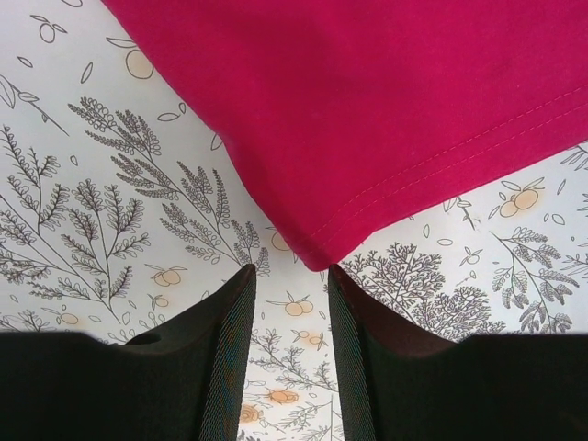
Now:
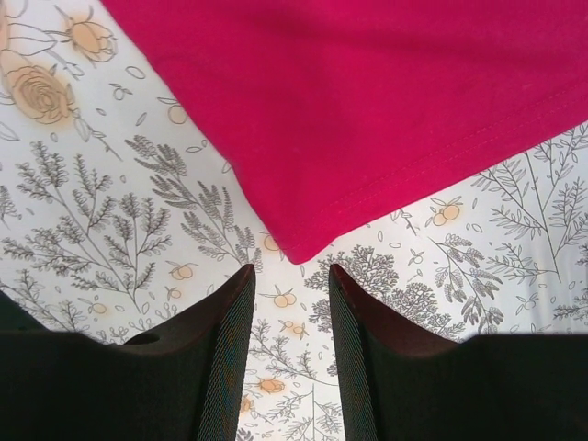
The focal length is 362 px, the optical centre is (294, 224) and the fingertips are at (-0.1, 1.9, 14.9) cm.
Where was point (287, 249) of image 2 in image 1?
[303, 252]
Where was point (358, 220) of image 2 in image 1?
[400, 212]
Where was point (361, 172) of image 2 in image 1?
[409, 146]
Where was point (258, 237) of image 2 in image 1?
[263, 234]
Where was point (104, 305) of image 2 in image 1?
[75, 315]
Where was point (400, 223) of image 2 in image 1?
[454, 215]
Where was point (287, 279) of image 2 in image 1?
[301, 284]
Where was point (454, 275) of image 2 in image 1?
[517, 277]
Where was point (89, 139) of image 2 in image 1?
[16, 103]
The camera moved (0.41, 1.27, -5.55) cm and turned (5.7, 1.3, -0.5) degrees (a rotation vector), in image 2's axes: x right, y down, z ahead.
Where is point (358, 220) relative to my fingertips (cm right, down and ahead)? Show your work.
In image 1: (400, 212)
Lens distortion: small
With the camera's turn undone = (400, 212) rotated by (-5.7, -1.3, 0.5) degrees = (391, 249)
Disparity in x = 391 - 358 = 33 px
Pixels from centre = 391 - 294 = 97 px
Depth = (focal length * move right - pixels from centre * move ahead) / disparity = (362 * 0.41 - 97 * (-5.55)) / 33 = (148.42 - (-538.35)) / 33 = 686.77 / 33 = 20.8 cm
Right of the camera = (x - centre x) * depth / focal length = (358 - 294) * 20.8 / 362 = 3.7 cm
Down from the camera = (y - centre y) * depth / focal length = (220 - 224) * 20.8 / 362 = -0.2 cm
Offset = (right, down, depth) - fingertips = (3.7, -0.2, 20.8) - (-0.1, 1.9, 14.9) = (3.8, -2.1, 5.9) cm
Between the fingers? no
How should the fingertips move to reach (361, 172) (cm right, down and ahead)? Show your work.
In image 1: (409, 146)
Lens distortion: small
With the camera's turn undone = (409, 146) rotated by (-5.7, -1.3, 0.5) degrees = (399, 184)
Disparity in x = 399 - 361 = 38 px
Pixels from centre = 399 - 294 = 105 px
Depth = (focal length * move right - pixels from centre * move ahead) / disparity = (362 * 0.41 - 105 * (-5.55)) / 38 = (148.42 - (-582.75)) / 38 = 731.17 / 38 = 19.2 cm
Right of the camera = (x - centre x) * depth / focal length = (361 - 294) * 19.2 / 362 = 3.6 cm
Down from the camera = (y - centre y) * depth / focal length = (172 - 224) * 19.2 / 362 = -2.8 cm
Offset = (right, down, depth) - fingertips = (3.6, -2.8, 19.2) - (-0.1, 1.9, 14.9) = (3.7, -4.7, 4.3) cm
Between the fingers? no
